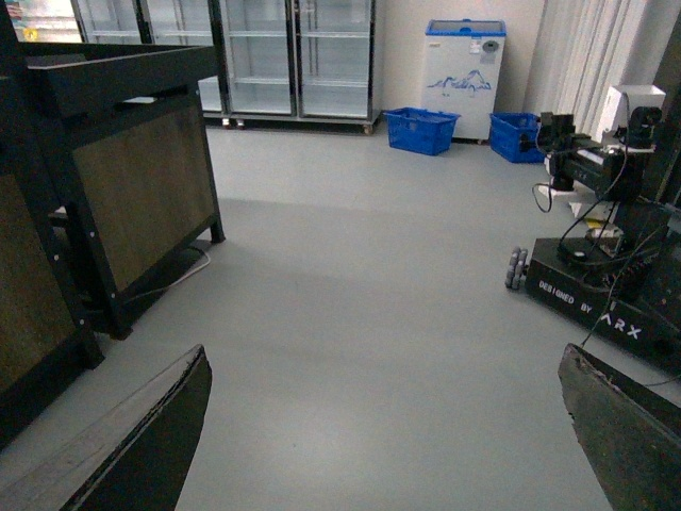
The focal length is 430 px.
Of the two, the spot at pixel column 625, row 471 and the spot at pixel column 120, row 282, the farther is the spot at pixel column 120, row 282.
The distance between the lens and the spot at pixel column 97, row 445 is 67 mm.
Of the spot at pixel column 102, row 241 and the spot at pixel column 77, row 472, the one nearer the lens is the spot at pixel column 77, row 472.
